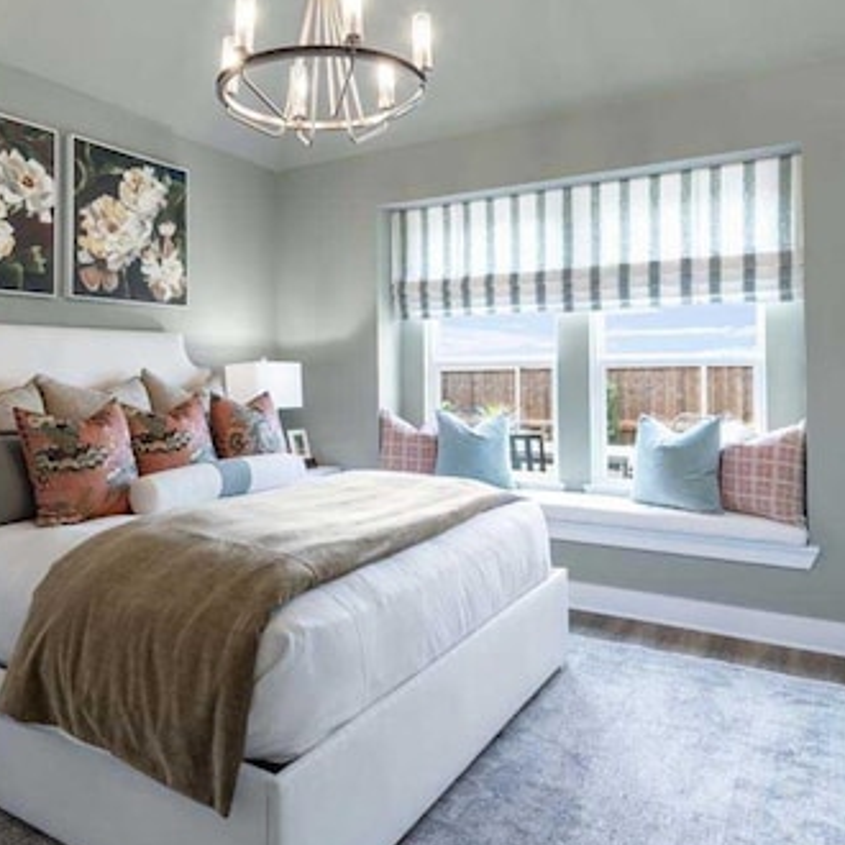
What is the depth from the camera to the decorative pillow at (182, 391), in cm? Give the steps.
Opposite edges: (147, 397), (217, 375)
Actual span across the line of sight ≈ 35.7 cm
Span in the image = √((217 − 147)² + (397 − 375)²) = 73 px
Focal length ≈ 740 px
Depth = focal length × actual span ÷ span in the image = 740 × 35.7 ÷ 73 = 361.9 cm
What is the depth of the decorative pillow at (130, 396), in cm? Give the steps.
Opposite edges: (105, 391), (147, 391)
Actual span across the line of sight ≈ 20.0 cm
Span in the image = 147 − 105 = 42 px
Depth = focal length × actual span ÷ span in the image = 740 × 20.0 ÷ 42 = 352.4 cm
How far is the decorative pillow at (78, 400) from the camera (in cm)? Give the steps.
Opposite edges: (33, 379), (113, 400)
Actual span across the line of sight ≈ 34.1 cm
Span in the image = √((113 − 33)² + (400 − 379)²) = 83 px
Depth = focal length × actual span ÷ span in the image = 740 × 34.1 ÷ 83 = 304.0 cm
